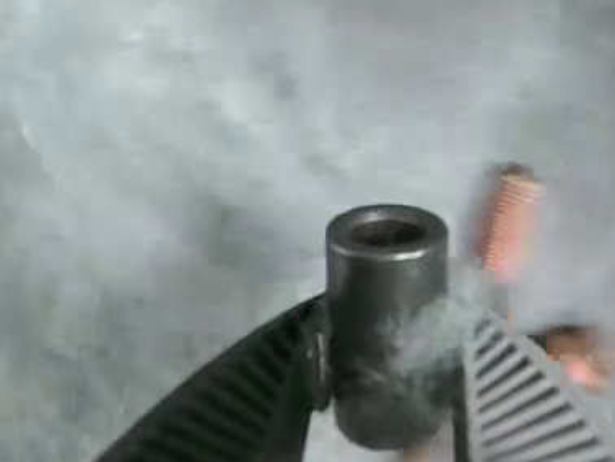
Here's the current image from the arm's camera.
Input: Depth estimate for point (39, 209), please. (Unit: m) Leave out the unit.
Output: 0.217
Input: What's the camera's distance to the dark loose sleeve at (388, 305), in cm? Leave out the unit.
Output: 11.2
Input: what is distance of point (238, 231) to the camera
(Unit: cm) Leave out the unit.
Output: 21.0
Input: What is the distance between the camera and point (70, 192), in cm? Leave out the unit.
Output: 21.3
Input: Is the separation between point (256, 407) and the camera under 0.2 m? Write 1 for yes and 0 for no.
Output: 1
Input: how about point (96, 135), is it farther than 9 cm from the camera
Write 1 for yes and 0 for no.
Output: 1
